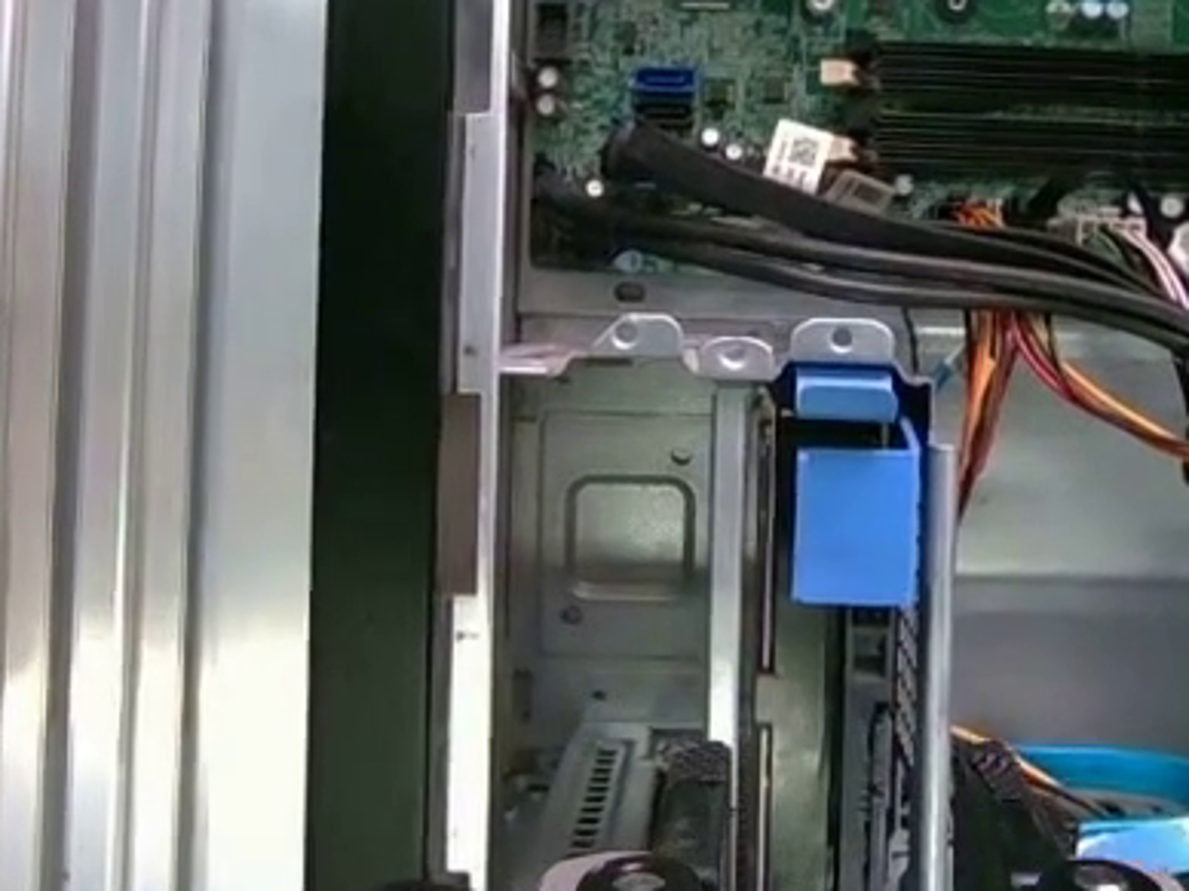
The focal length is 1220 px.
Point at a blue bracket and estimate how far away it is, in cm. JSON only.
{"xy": [859, 497], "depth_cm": 20.3}
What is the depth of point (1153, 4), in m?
0.35
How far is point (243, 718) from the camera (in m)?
0.35
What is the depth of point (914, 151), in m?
0.34
